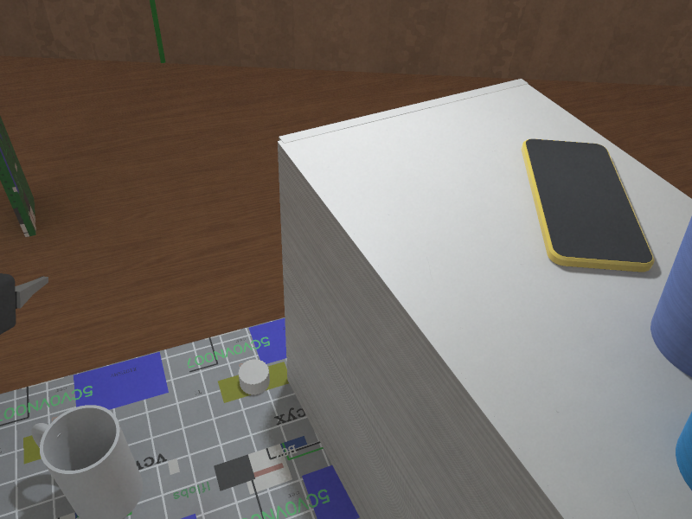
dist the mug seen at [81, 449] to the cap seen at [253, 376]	19.5 centimetres
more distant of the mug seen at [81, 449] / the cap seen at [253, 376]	the cap
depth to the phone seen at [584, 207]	43.5 centimetres
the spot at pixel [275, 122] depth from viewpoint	251.9 centimetres
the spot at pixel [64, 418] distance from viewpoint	56.3 centimetres
